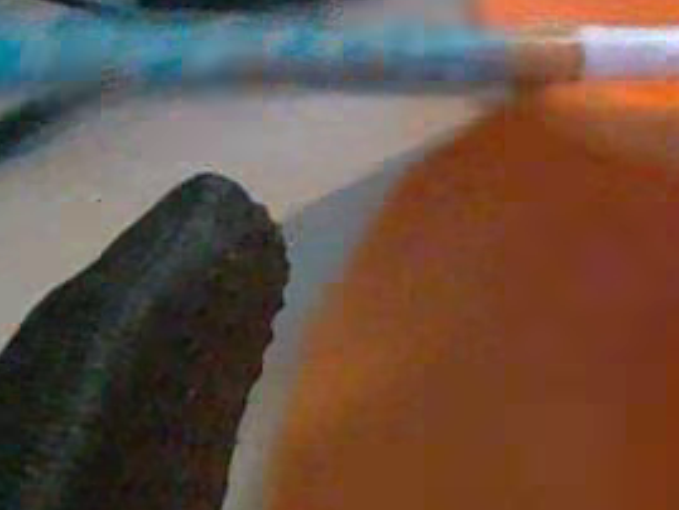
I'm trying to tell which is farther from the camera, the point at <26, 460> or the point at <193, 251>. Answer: the point at <193, 251>
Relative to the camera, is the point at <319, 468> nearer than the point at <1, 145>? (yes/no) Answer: yes
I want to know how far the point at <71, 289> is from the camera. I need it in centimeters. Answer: around 8.3 centimetres
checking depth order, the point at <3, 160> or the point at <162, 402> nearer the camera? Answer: the point at <162, 402>
